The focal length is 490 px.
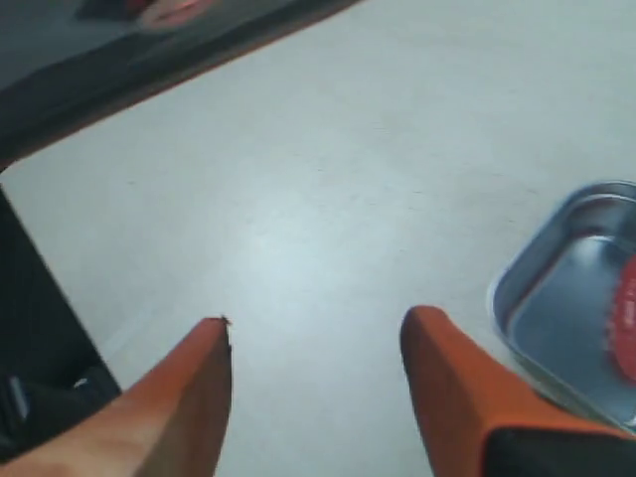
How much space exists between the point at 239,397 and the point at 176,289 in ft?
0.449

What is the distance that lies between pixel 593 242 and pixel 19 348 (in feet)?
1.860

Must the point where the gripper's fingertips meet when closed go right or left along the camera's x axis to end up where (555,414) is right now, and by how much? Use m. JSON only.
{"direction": "right", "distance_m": 0.034}

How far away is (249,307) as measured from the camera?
465mm

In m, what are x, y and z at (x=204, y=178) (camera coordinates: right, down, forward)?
(-0.131, -0.046, 0.574)

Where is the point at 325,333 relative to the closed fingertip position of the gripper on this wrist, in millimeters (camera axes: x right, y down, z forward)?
(6, 68, 308)

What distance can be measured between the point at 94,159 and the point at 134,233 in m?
0.157

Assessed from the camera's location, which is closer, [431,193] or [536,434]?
[536,434]

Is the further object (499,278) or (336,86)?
(336,86)

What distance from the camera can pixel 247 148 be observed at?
578 millimetres

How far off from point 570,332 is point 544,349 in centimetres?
2.4

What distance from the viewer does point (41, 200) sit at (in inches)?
25.30

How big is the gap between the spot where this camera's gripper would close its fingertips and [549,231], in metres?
0.303

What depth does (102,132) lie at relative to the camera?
0.680 m

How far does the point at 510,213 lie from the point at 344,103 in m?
0.232

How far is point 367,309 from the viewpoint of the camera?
428 mm

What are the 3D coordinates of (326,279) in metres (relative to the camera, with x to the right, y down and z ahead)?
(0.009, 0.058, 0.455)

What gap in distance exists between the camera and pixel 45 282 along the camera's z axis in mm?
565

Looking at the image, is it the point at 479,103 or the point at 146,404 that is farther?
the point at 479,103

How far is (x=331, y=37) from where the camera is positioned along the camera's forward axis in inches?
25.20

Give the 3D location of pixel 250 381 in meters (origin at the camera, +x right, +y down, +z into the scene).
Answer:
(-0.057, 0.142, 0.427)

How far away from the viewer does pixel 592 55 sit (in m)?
0.500

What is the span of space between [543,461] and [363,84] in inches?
21.60

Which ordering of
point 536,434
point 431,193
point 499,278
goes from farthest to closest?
point 431,193 → point 499,278 → point 536,434

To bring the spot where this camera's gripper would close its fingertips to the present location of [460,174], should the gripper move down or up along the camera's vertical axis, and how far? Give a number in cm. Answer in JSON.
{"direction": "up", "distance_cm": 7.5}

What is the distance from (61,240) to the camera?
0.592 m

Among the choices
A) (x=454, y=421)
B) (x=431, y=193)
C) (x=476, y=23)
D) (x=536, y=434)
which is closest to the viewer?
(x=536, y=434)
